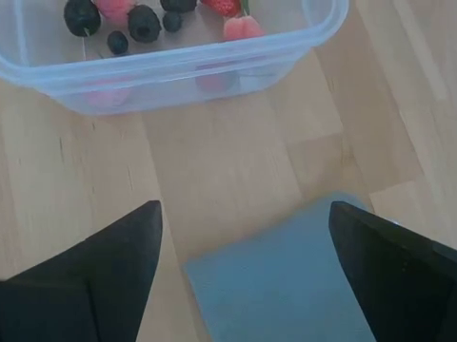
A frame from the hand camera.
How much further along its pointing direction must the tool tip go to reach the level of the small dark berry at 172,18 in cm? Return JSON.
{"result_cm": 14.7}
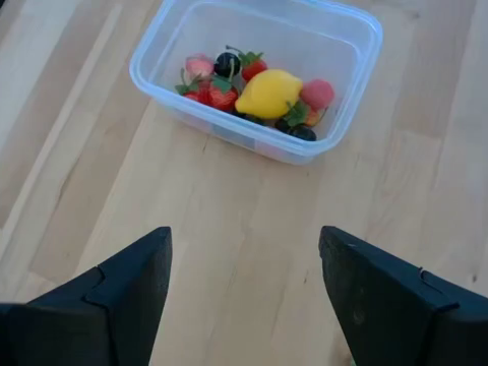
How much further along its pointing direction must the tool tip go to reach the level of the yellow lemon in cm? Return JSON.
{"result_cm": 21.0}
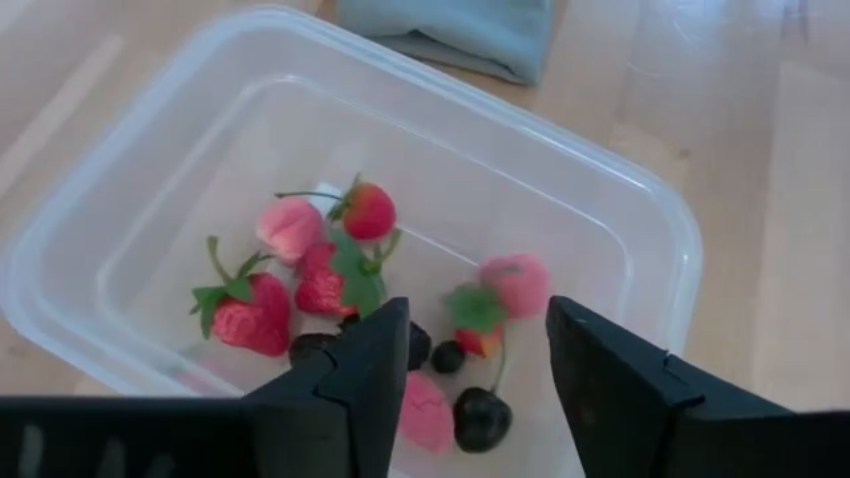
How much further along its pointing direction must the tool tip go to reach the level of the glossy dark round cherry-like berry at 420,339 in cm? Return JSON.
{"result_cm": 5.9}
